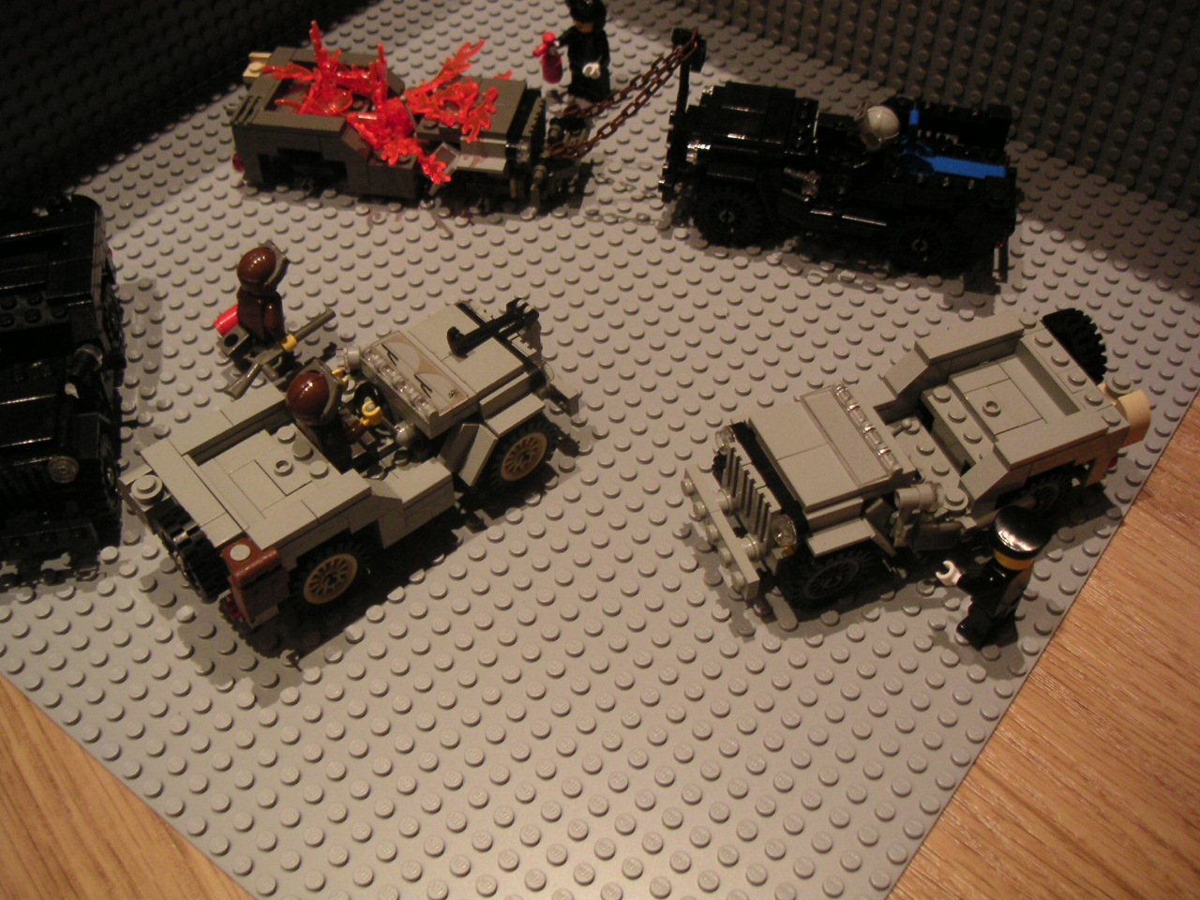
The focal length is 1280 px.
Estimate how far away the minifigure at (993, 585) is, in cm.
32.7
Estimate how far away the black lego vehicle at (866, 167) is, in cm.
42.9
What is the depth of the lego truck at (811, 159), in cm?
42.9
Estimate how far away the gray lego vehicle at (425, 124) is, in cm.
45.3
